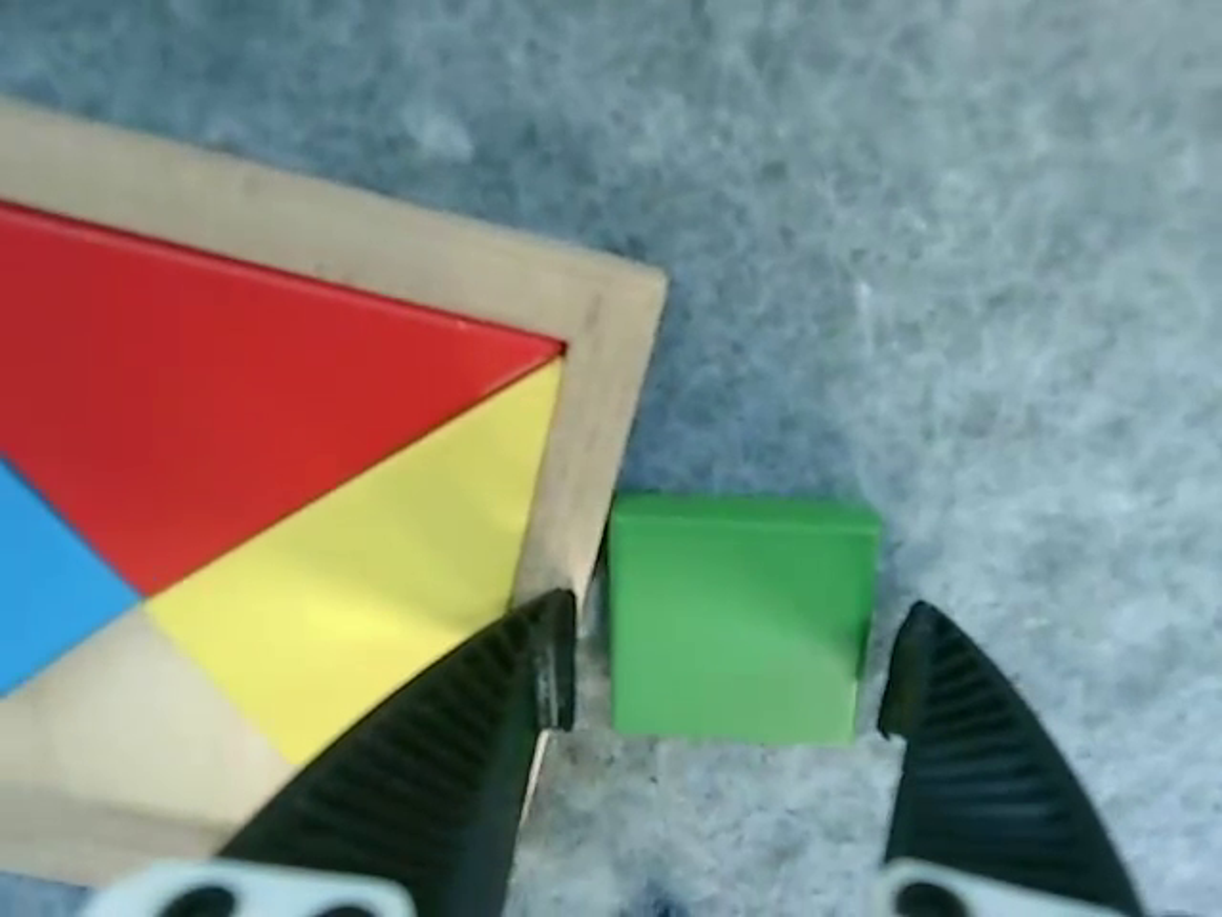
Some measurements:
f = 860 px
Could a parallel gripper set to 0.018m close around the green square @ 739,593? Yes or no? no
